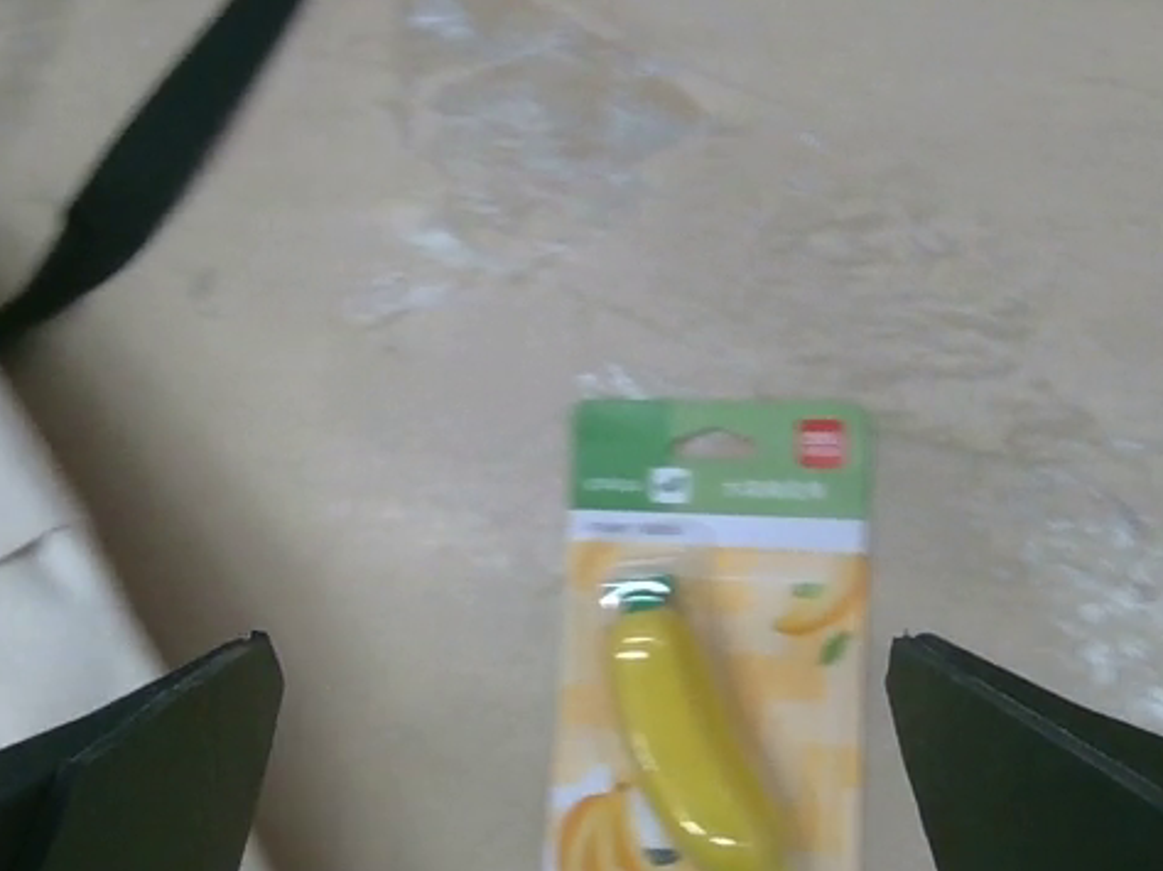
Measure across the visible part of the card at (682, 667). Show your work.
Actual span ~ 7.6 cm
Edge pixels: (562, 660), (864, 680)
Span in the image = sqrt((864 - 562)**2 + (680 - 660)**2) = 303 px
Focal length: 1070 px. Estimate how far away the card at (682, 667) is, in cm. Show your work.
Distance = focal length * actual span / span in the image = 1070 * 7.6 / 303 = 26.8 cm
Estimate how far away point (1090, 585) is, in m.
0.25
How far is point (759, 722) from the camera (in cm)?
26.0
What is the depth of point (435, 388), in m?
0.30
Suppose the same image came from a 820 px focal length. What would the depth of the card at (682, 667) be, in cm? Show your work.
Distance = focal length * actual span / span in the image = 820 * 7.6 / 303 = 20.6 cm
